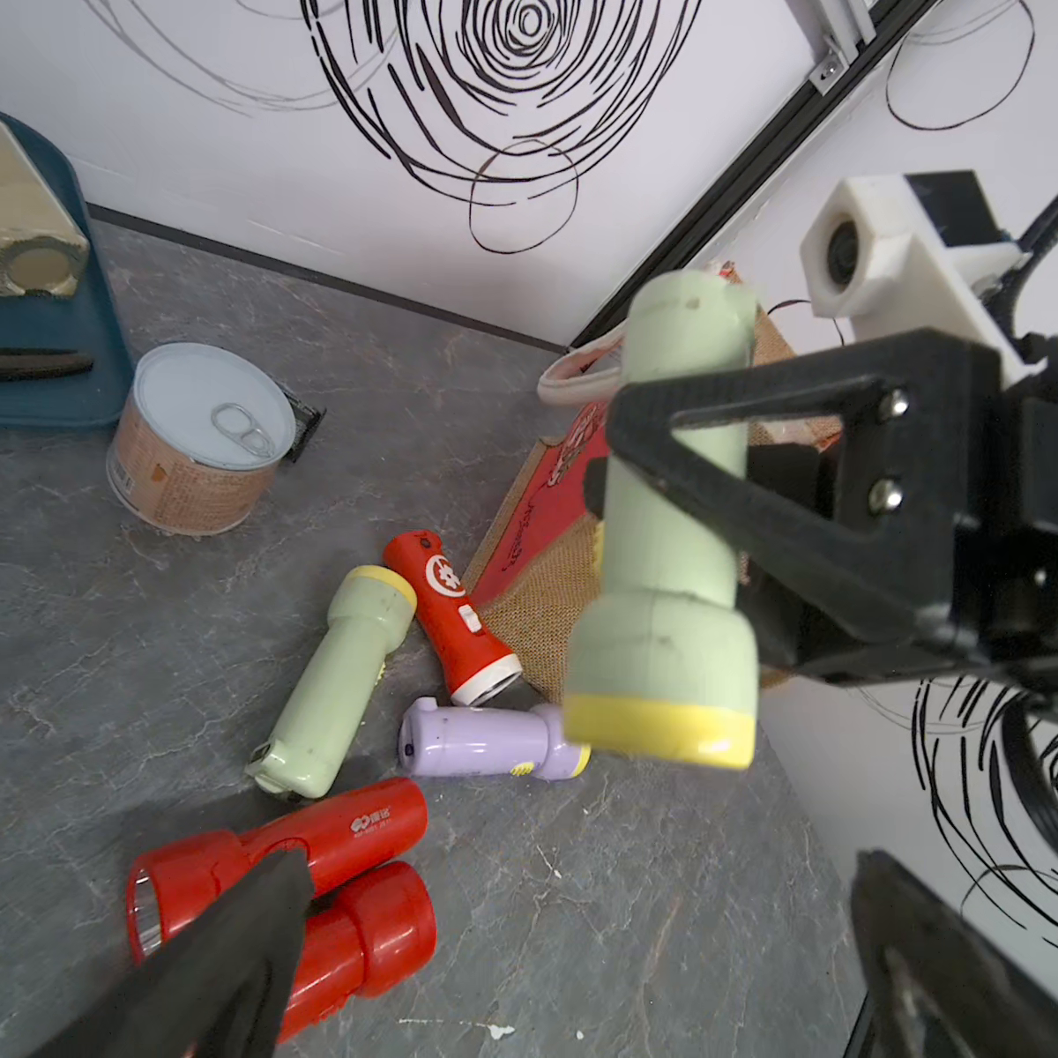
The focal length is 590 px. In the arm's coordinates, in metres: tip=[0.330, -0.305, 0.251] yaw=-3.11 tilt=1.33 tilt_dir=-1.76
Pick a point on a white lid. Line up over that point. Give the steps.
White lid: at (212, 406)
Where the gripper would land: (162, 1035)
Offset right in the image ≈ -0.096 m (as if seen from straight overhead; perspective puts the point's pixel right of the landing spot)
Offset up in the image ≈ 0.229 m
Image right, in the arm's axes = (cos(yaw), sin(yaw)) = (cos(-3.11), sin(-3.11)) = (-1.000, -0.032)
Image up, in the arm's axes = (-sin(yaw), cos(yaw)) = (0.032, -1.000)
Move = offset right × image right + offset up × image up = -0.096 × (-1.000, -0.032) + 0.229 × (0.032, -1.000) = (0.103, -0.226) m
Target = tip + move = (0.330, -0.305) + (0.103, -0.226) = (0.433, -0.531) m
Distance to move = √(0.103² + (-0.226)²) = 0.248 m
Lined up before the move (within 0.02 m)? 0.248 ≥ 0.02, so no
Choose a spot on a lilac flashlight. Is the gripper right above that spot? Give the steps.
Lilac flashlight: at (453, 740)
Where the gripper would land: (162, 1035)
Offset right in the image ≈ 0.086 m
Offset up in the image ≈ 0.127 m
Image right, in the arm's axes = (cos(yaw), sin(yaw)) = (cos(-3.11), sin(-3.11)) = (-1.000, -0.032)
Image up, in the arm's axes = (-sin(yaw), cos(yaw)) = (0.032, -1.000)
Move = offset right × image right + offset up × image up = 0.086 × (-1.000, -0.032) + 0.127 × (0.032, -1.000) = (-0.082, -0.130) m
Target = tip + move = (0.330, -0.305) + (-0.082, -0.130) = (0.248, -0.435) m
Distance to move = √((-0.082)² + (-0.130)²) = 0.154 m
Lined up (within 0.02 m)? 0.154 ≥ 0.02, so no
